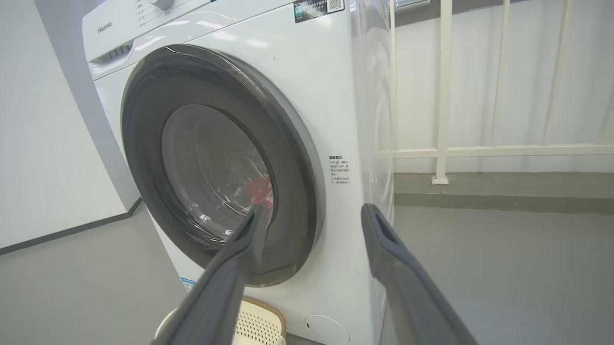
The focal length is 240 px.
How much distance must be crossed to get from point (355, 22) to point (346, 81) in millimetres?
73

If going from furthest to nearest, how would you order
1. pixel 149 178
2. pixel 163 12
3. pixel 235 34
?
pixel 149 178 → pixel 163 12 → pixel 235 34

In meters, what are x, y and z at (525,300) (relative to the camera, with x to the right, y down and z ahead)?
(0.563, 0.324, 0.571)

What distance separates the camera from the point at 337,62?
0.966 ft

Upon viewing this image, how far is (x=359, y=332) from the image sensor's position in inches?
18.22

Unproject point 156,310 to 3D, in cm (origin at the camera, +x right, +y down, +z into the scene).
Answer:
(-48.8, 45.0, 75.4)

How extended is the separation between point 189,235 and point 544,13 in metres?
1.31

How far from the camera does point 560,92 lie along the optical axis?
0.82m

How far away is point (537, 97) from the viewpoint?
0.85 metres

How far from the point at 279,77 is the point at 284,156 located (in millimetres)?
113

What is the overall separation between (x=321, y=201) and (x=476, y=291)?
583 mm

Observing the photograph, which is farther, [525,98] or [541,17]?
[525,98]

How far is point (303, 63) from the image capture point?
312 mm

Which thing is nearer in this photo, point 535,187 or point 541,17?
point 541,17

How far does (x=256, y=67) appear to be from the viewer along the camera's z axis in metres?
0.34

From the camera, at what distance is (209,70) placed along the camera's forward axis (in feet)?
1.08

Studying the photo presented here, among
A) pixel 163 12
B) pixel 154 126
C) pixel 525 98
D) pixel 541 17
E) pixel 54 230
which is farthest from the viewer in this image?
pixel 54 230

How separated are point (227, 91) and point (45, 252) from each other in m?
1.77

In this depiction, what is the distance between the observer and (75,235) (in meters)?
1.44

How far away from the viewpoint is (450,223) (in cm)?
92.3

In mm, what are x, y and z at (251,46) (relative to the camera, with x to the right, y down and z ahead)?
(-78, -182, 334)

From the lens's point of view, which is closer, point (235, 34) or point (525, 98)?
point (235, 34)

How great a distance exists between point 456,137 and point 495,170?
0.885 feet
